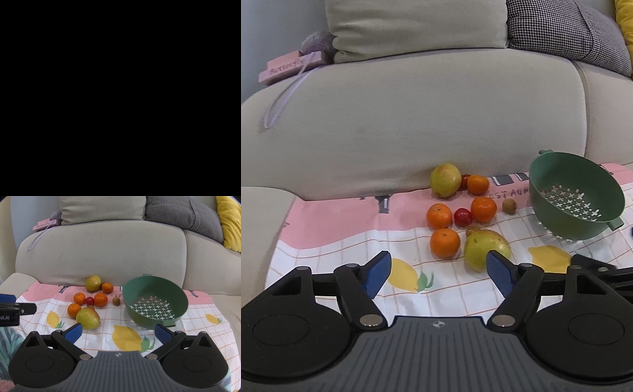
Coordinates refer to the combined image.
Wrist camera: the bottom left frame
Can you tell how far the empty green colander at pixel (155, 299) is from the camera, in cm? 38.8 cm
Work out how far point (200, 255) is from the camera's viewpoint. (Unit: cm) 40.7 cm
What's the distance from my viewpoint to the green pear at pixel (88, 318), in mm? 278 mm
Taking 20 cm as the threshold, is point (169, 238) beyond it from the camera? yes
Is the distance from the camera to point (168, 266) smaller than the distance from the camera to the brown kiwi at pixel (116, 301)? no
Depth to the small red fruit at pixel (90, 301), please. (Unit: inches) 14.2 in
